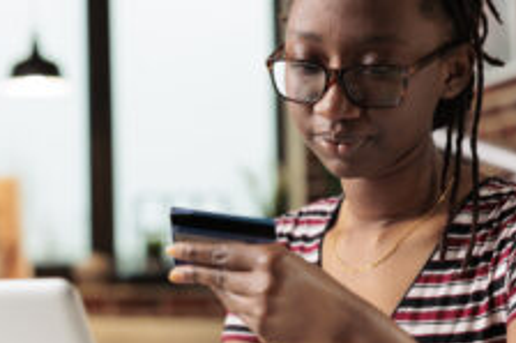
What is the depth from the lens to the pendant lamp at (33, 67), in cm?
528.9
